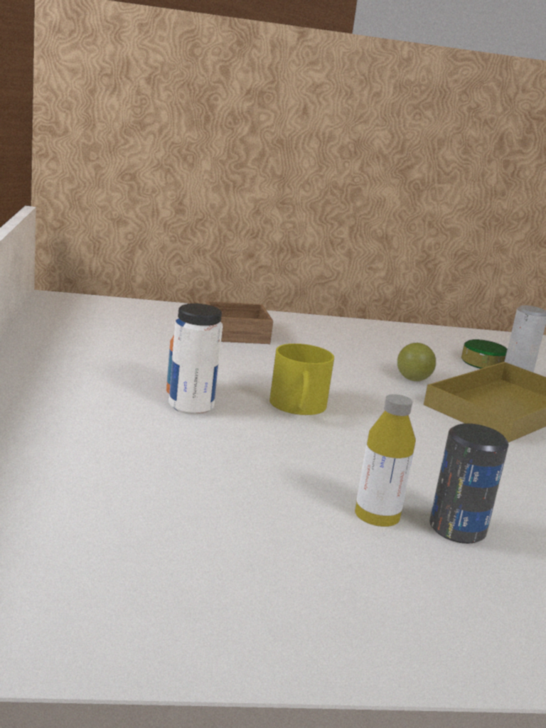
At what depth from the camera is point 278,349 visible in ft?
3.950

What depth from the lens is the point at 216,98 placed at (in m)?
1.593

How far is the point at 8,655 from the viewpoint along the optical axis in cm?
65.1

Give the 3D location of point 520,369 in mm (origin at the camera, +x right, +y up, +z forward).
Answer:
(434, -9, 1406)

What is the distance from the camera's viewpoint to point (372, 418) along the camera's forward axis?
120.4 cm

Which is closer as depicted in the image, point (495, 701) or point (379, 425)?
point (495, 701)

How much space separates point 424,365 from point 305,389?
0.297 meters

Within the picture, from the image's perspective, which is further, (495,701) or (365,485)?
(365,485)

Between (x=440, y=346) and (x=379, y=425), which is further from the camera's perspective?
(x=440, y=346)

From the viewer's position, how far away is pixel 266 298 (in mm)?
1749

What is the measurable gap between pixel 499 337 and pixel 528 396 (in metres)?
0.352

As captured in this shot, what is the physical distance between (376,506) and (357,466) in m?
0.147

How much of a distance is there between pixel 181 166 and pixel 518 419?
86.1cm

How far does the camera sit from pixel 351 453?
108.0 cm

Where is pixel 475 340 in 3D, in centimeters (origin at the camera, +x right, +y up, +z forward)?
(38.8, 4.4, 153.0)

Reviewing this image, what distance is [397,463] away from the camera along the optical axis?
2.902ft

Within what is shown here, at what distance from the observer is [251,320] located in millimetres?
1447
